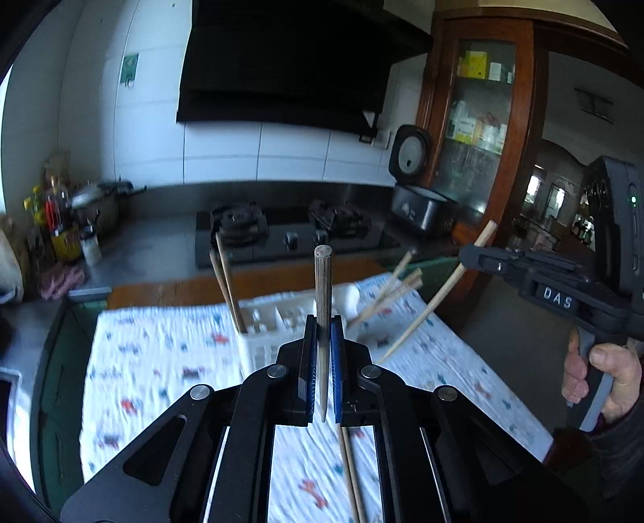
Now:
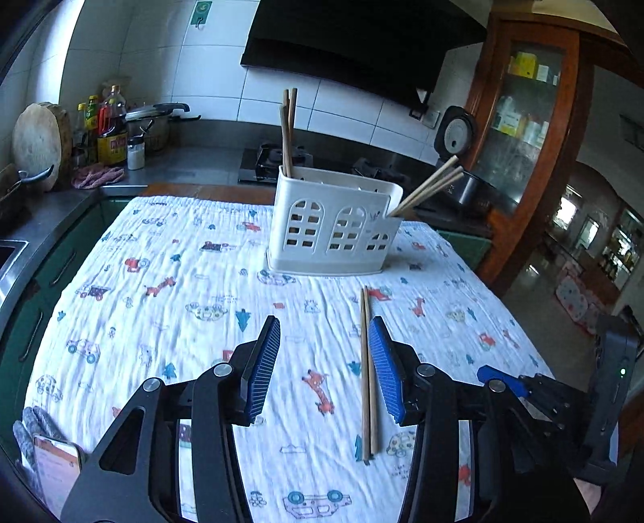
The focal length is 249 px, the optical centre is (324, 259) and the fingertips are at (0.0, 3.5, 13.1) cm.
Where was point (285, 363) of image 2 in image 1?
[283, 478]
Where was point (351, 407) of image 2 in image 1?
[341, 500]
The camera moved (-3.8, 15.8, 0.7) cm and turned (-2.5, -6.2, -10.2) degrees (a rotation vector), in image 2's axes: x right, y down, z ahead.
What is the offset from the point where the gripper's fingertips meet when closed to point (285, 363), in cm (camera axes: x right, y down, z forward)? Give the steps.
Same point in image 1: (283, 478)
Lens distortion: too large to triangulate
Estimated depth ≈ 24.2 cm
Right of the camera ≈ -4.1 cm
Down from the camera ≈ 10.8 cm
From the fingertips = (right, down, depth) - fingertips = (-4.1, 10.8, 24.2) - (0.0, 3.5, 13.1) = (-4.1, 7.3, 11.1) cm
Between the fingers? no
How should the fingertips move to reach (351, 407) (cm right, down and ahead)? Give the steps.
Same point in image 1: (341, 500)
Lens distortion: too large to triangulate
Estimated depth ≈ 21.4 cm
Right of the camera ≈ 2.6 cm
Down from the camera ≈ 14.7 cm
From the fingertips = (right, down, depth) - fingertips = (2.6, 14.7, 21.4) - (0.0, 3.5, 13.1) = (2.6, 11.2, 8.3) cm
Between the fingers? no
